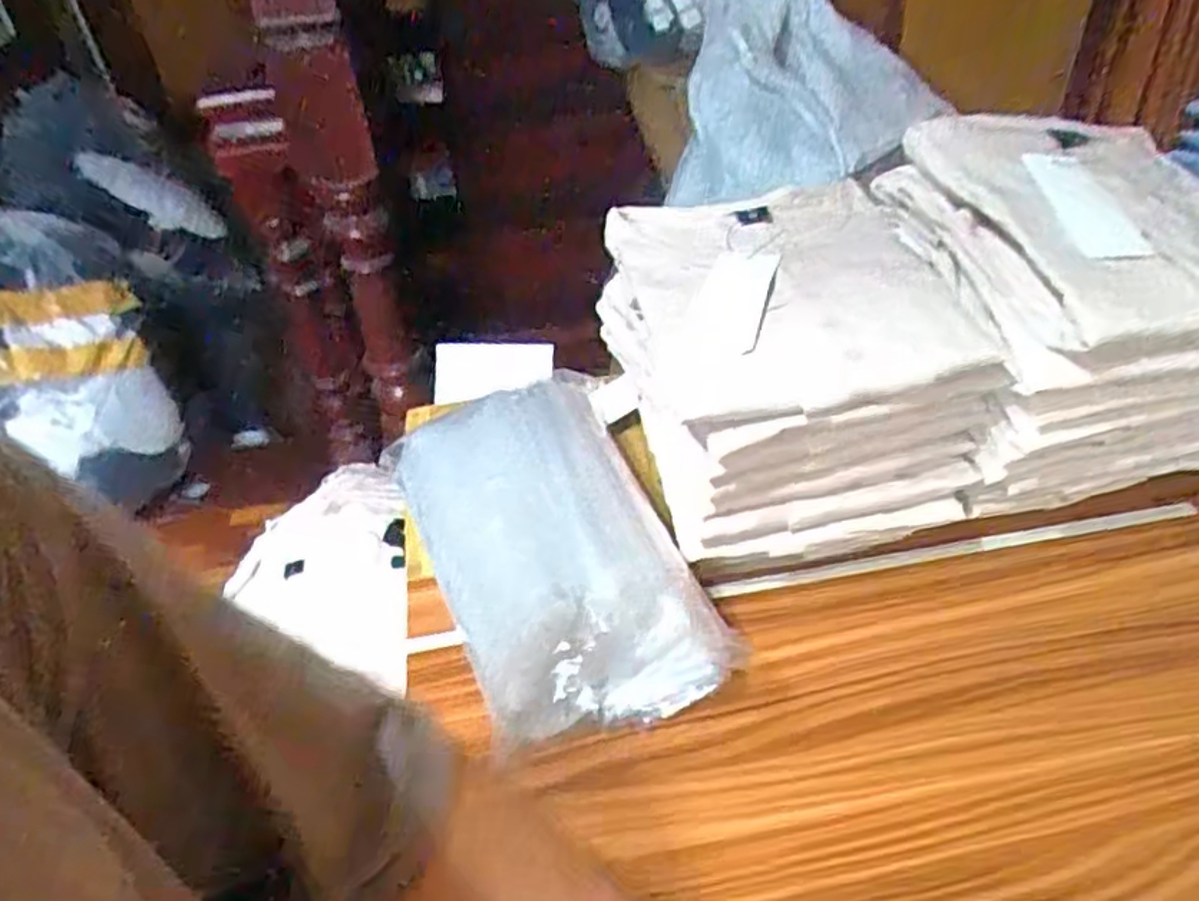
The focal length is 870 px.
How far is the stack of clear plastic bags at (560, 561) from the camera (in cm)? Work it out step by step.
Edge pixels: (498, 391), (636, 723)
Real size ≈ 26.7 cm
Size in the image = √((636 − 498)² + (723 − 391)²) = 360 px
Distance from the camera = focal length × real size ÷ size in the image = 870 × 26.7 ÷ 360 = 64.5 cm
